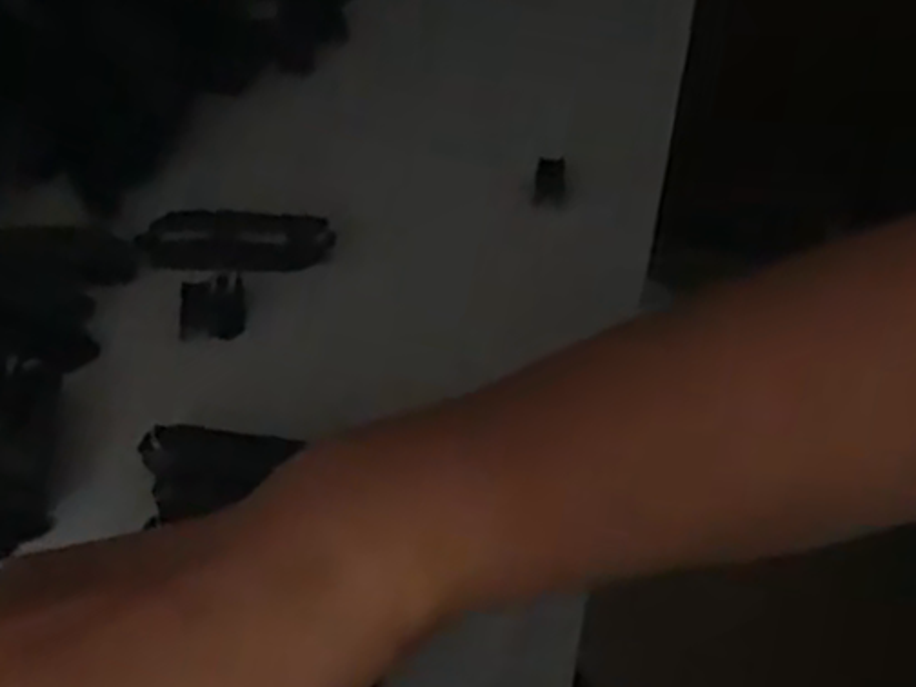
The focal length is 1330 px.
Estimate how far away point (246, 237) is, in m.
0.510
